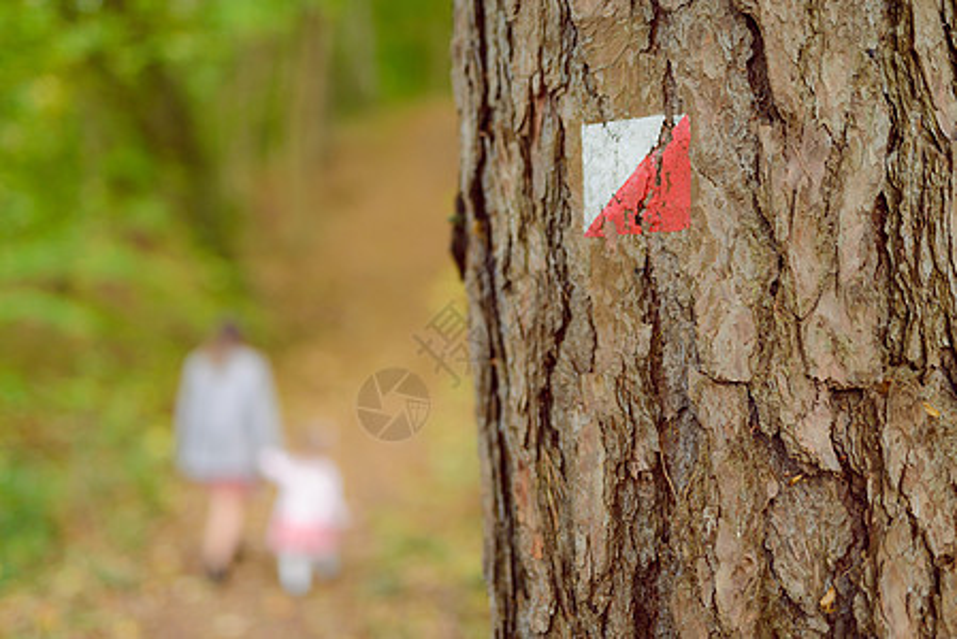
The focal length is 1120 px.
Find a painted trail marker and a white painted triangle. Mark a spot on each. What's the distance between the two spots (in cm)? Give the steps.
Painted trail marker: pixel (636, 175), depth ≈ 99.5 cm
White painted triangle: pixel (612, 158), depth ≈ 99.9 cm
Offset across the image ≈ 2.6 cm
Depth offset = 99.9 − 99.5 = 0.4 cm
Distance = √(offset across the image² + depth offset²) = √(2.6² + 0.4²) = 2.6 cm
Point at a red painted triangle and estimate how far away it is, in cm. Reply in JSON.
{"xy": [653, 192], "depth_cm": 99.0}
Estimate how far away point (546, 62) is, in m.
1.021
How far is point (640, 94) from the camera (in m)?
0.985
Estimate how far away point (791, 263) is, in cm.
95.2
